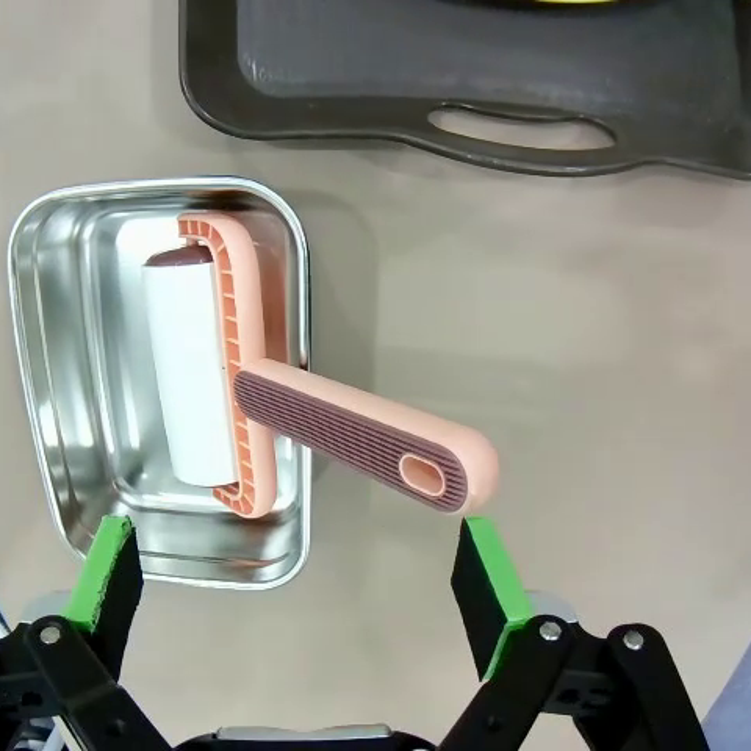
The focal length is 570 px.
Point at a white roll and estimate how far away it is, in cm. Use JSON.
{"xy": [179, 277], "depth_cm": 22.0}
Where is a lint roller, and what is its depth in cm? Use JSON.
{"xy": [440, 462], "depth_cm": 14.9}
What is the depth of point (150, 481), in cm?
30.6
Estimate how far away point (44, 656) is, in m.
0.081
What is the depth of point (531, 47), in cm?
21.0
